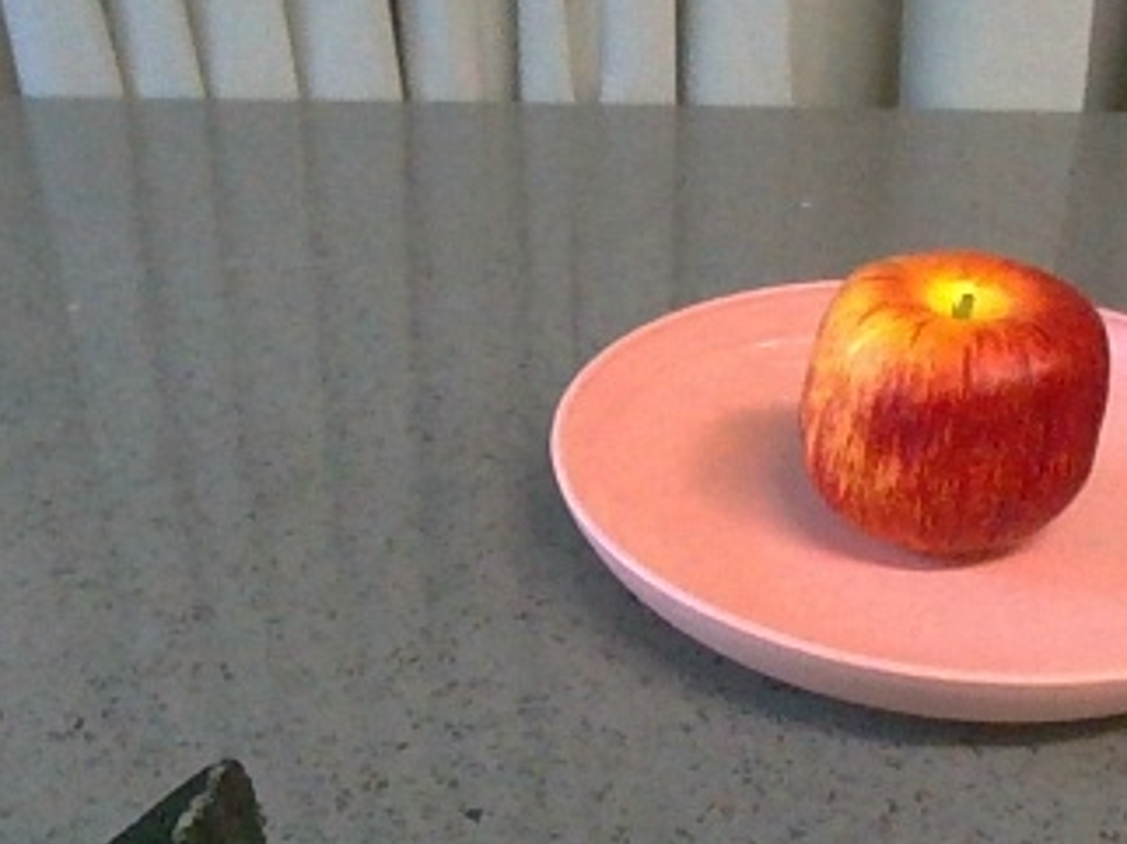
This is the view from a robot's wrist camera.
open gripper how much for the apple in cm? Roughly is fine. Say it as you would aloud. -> seven centimetres
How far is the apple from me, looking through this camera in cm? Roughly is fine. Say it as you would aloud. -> thirty centimetres
